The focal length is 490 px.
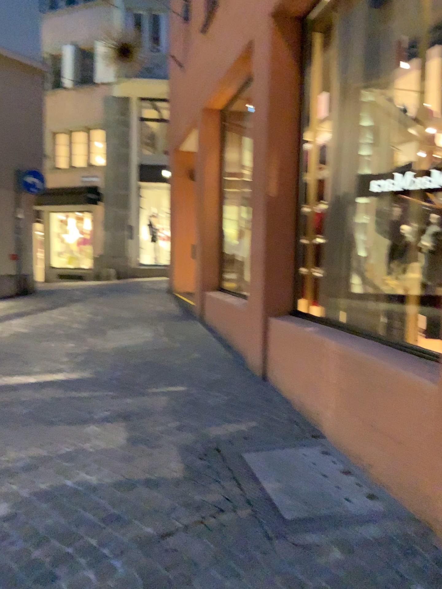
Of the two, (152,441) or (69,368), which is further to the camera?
(69,368)

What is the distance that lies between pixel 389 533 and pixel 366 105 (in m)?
2.83

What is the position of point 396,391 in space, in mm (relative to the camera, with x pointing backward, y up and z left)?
(-2467, -517, -882)

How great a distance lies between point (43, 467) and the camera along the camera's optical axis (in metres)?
2.84

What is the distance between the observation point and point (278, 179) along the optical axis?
4375 millimetres

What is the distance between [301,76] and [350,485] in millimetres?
3305

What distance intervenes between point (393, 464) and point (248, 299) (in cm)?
247

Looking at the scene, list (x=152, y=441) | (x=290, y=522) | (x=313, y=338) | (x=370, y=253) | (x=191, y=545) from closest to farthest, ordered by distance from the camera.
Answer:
1. (x=191, y=545)
2. (x=290, y=522)
3. (x=152, y=441)
4. (x=313, y=338)
5. (x=370, y=253)

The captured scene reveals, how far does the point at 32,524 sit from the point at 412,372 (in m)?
1.93

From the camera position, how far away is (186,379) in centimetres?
443

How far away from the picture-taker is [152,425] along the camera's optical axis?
3418 millimetres

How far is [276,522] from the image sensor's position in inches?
88.0

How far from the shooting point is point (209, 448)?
304 centimetres

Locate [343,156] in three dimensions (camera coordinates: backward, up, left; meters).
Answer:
(-3.93, 1.05, -0.98)

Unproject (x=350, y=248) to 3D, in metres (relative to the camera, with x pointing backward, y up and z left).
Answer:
(-3.80, 0.31, -1.00)

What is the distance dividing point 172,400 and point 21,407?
1.19 metres

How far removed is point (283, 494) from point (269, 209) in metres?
2.61

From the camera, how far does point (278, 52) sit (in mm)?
4273

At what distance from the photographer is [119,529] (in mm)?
2223

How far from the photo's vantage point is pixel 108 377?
453cm

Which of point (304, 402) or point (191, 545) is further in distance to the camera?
point (304, 402)

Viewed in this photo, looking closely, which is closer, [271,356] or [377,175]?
[377,175]

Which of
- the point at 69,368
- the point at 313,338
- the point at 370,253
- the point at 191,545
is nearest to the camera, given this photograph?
the point at 191,545
